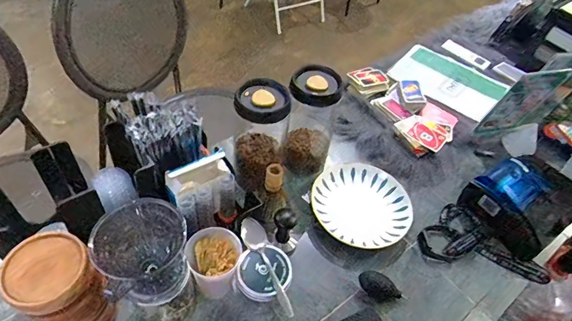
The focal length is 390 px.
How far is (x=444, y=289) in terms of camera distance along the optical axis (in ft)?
2.40

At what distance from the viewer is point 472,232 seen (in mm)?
809

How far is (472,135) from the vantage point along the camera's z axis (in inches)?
40.68

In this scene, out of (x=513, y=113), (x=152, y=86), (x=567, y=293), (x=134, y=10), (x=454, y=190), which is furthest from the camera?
(x=567, y=293)

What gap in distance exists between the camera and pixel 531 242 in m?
0.79

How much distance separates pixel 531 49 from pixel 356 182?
0.82 meters

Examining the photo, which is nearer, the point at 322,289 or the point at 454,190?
the point at 322,289

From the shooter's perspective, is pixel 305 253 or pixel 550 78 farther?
pixel 550 78

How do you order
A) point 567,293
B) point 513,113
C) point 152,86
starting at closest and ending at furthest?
point 513,113
point 152,86
point 567,293

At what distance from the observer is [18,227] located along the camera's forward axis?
24.00 inches

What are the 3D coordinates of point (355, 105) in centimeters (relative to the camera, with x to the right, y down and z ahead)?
(18.1, -14.5, 101.5)

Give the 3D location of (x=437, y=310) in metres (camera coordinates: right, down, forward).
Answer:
(0.271, 0.270, 0.697)

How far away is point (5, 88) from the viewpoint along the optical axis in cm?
105.3

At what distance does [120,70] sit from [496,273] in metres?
1.25

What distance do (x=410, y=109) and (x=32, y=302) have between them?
915mm

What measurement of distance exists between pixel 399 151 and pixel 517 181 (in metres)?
0.25

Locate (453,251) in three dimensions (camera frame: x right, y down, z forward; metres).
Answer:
(0.337, 0.183, 0.782)

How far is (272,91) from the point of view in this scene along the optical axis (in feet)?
2.31

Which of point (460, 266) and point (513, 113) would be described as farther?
point (513, 113)

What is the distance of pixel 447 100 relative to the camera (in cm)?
116.9

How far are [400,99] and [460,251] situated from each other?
0.44 metres

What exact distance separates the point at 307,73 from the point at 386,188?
0.30 meters

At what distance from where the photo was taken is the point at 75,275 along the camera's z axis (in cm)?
47.6
